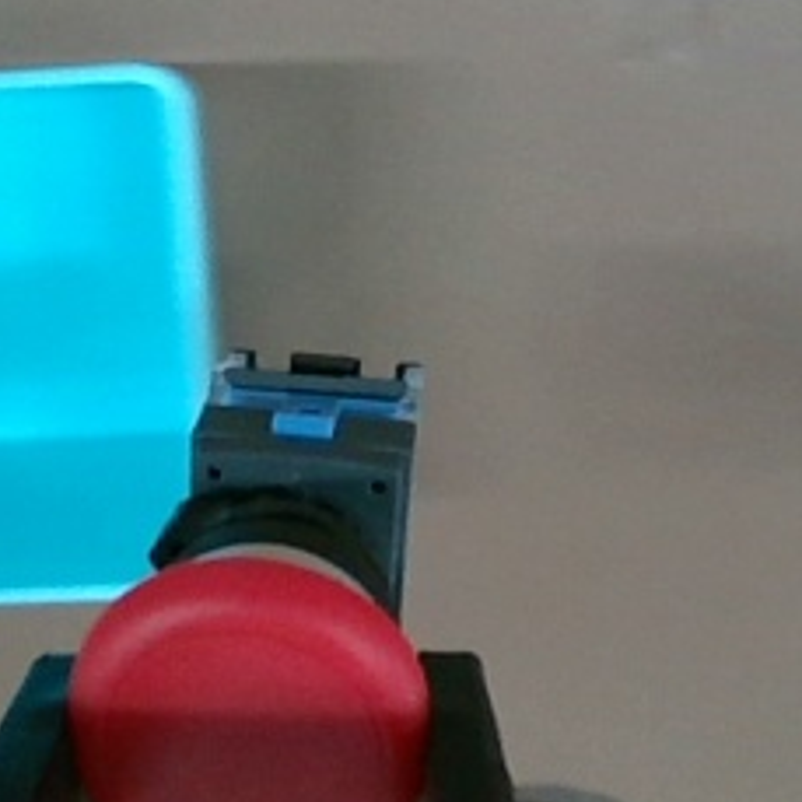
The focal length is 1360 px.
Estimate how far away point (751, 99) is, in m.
0.322
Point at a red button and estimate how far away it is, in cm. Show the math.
Pixel: (243, 695)
Edge pixels: (75, 728), (425, 728)
Apparent span = 425 − 75 = 350 px
Real span ≈ 3.6 cm
Depth = focal length × real span ÷ apparent span = 1360 × 3.6 ÷ 350 = 14.0 cm
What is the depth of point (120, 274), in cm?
33.4
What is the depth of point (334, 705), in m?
0.139
